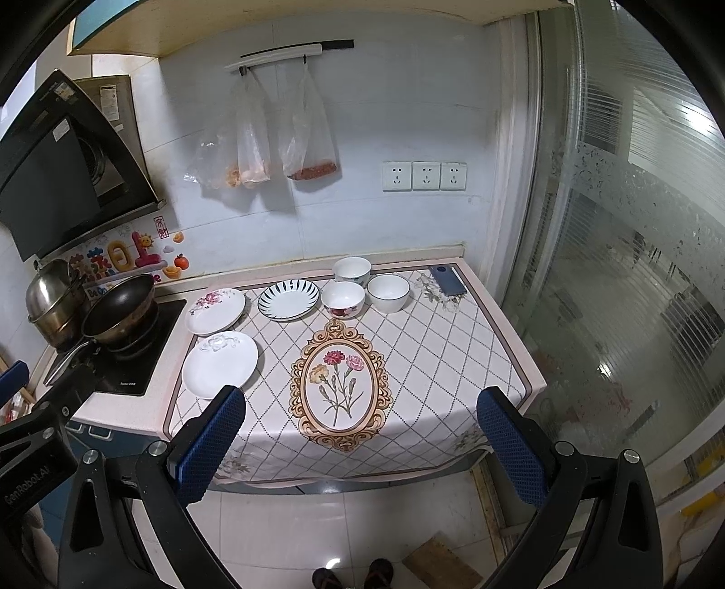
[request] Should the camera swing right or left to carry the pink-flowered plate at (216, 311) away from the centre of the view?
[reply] right
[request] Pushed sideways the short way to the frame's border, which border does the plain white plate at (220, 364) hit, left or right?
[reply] left
